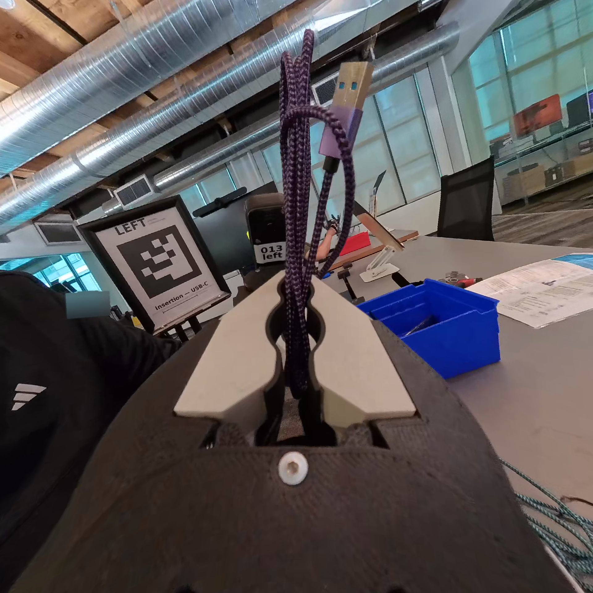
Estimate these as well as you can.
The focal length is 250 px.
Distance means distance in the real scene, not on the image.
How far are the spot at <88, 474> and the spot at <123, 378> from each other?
424 millimetres
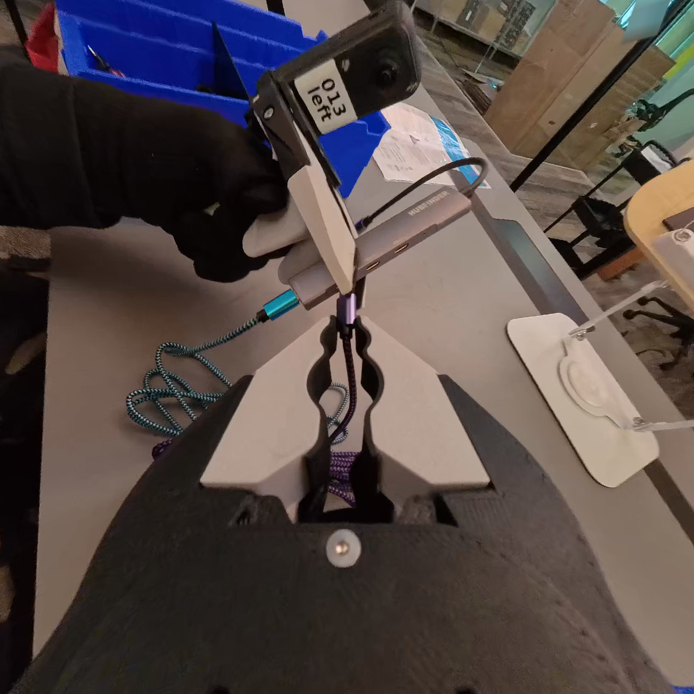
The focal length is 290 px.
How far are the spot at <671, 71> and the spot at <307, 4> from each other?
5543 millimetres
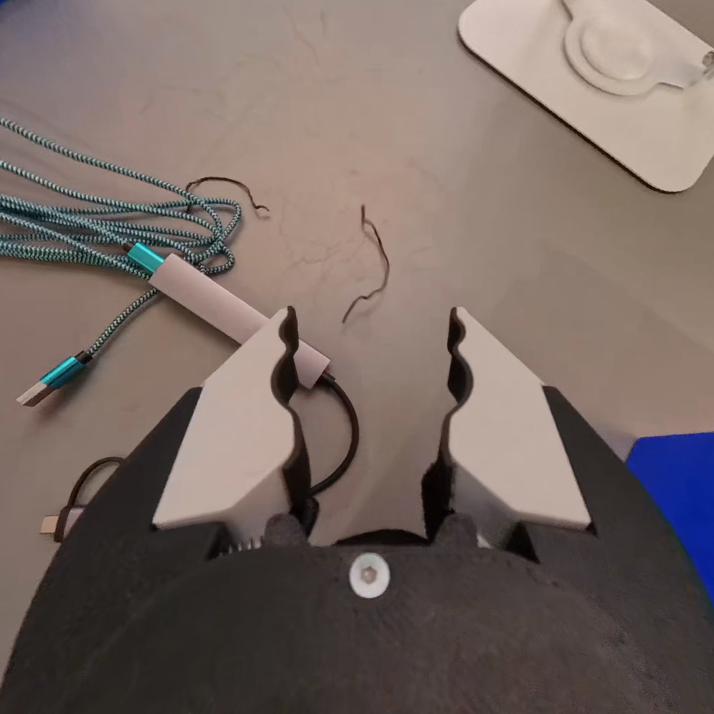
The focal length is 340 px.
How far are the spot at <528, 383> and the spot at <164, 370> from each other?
187 millimetres
